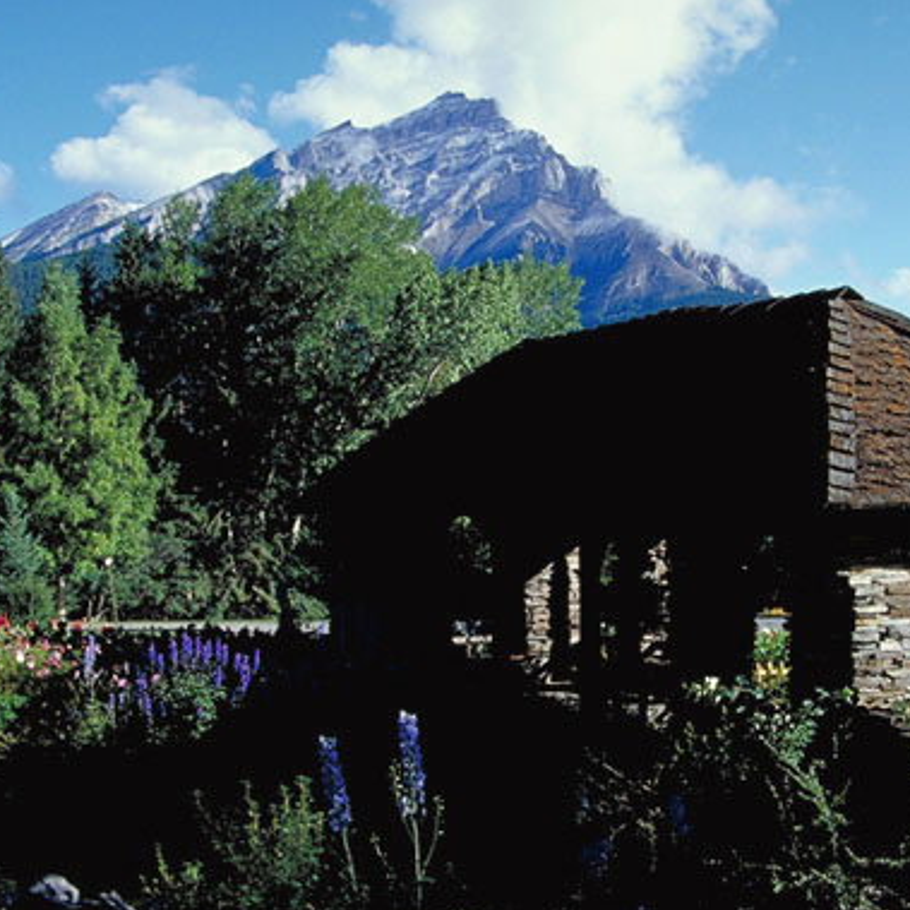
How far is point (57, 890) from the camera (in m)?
6.691
